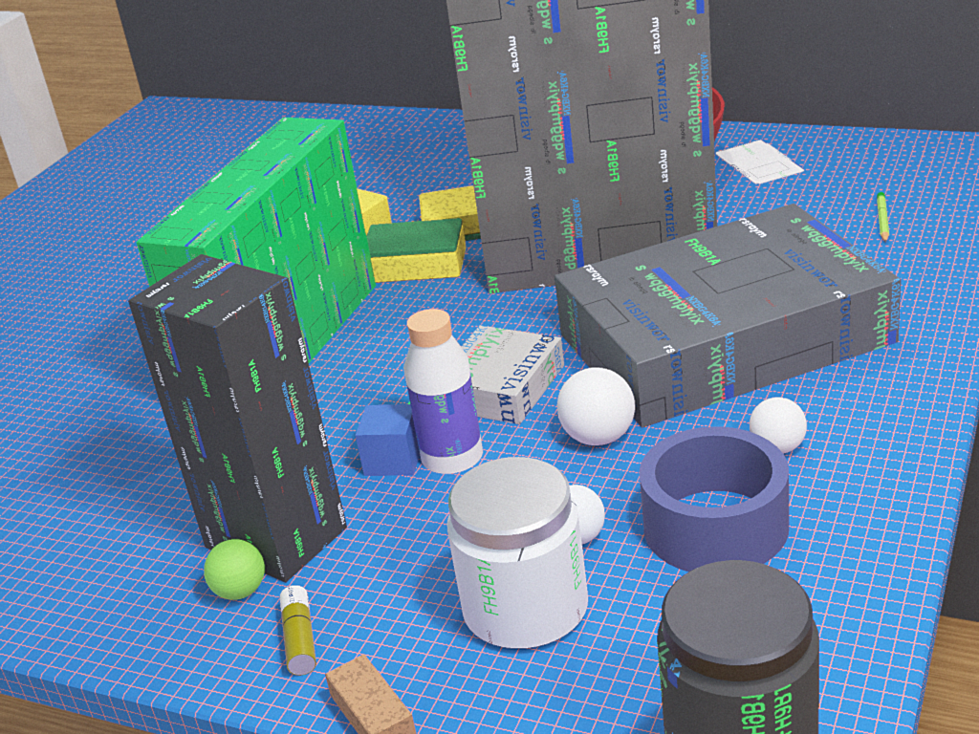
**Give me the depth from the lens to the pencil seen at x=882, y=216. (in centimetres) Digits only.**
123.5

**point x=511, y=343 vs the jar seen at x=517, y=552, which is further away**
point x=511, y=343

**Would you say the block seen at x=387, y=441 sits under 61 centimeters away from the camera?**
Nope.

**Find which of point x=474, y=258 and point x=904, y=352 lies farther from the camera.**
point x=474, y=258

